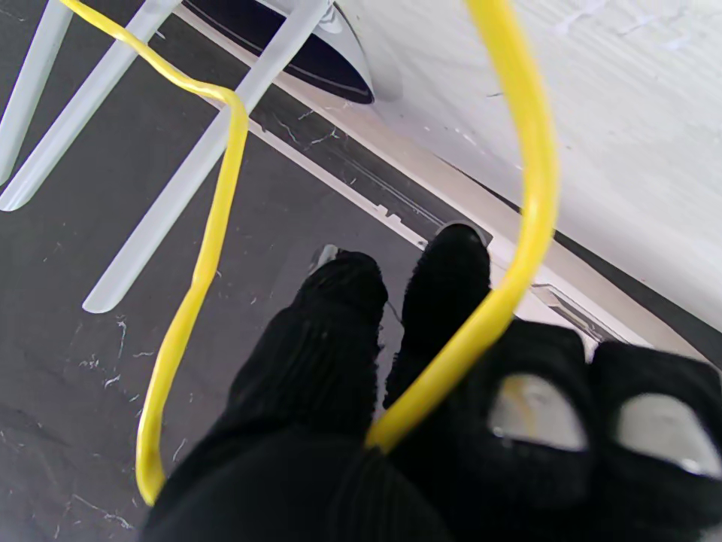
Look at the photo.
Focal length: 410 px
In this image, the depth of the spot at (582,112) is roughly 21.1 cm.
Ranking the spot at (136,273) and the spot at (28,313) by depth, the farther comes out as the spot at (28,313).
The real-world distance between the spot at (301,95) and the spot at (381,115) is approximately 11.8 cm.
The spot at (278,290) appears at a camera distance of 48.7 cm.
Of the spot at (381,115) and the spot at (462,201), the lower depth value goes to the spot at (381,115).
